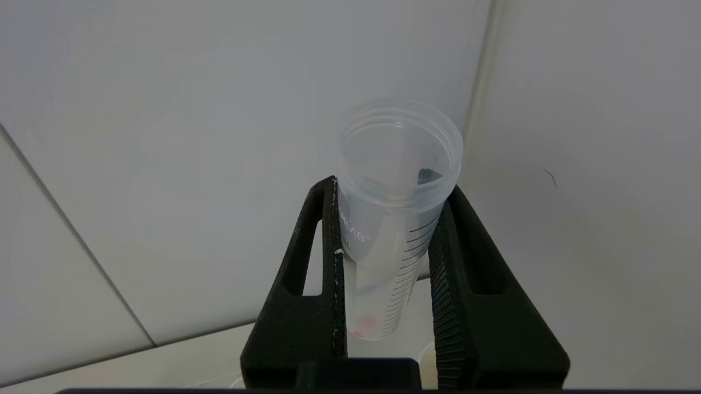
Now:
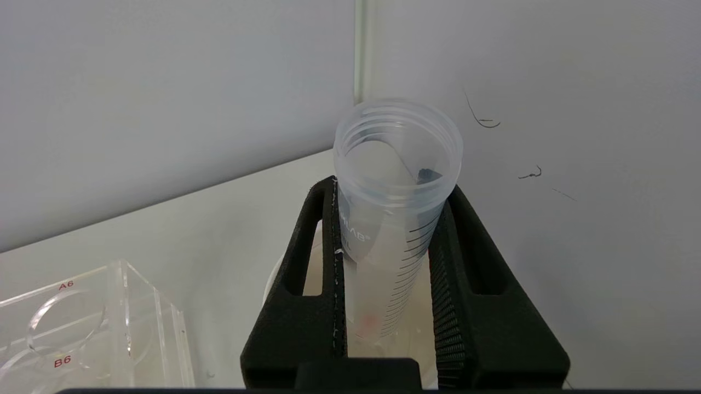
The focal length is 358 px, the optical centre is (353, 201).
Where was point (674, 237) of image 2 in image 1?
[597, 365]
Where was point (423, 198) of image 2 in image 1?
moved
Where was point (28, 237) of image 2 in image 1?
[248, 318]
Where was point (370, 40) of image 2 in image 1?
hidden
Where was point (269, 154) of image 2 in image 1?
hidden
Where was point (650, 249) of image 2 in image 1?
[590, 370]
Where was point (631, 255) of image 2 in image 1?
[584, 372]
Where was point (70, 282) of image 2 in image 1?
hidden
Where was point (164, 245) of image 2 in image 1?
hidden
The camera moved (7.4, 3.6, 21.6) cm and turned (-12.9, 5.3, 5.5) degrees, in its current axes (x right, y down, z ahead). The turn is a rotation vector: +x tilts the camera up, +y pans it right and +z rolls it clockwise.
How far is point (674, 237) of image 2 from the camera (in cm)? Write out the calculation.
Match in image 1: (597, 365)
Lens distortion: small
Corrected for the turn = (597, 365) rotated by (12.9, -5.3, -5.5) degrees = (547, 250)
Parallax in x = 547 - 674 = -127 px
Pixels from centre = 547 - 353 = 194 px
Depth = (focal length * move right - pixels from centre * move ahead) / parallax = (358 * 7.4 - 194 * 21.6) / (-127) = (2649.2 - 4190.4) / (-127) = -1541.2 / (-127) = 12.1 cm
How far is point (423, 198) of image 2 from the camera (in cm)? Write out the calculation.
Match in image 1: it moved, so can't triangulate
Depth ≈ 9.7 cm
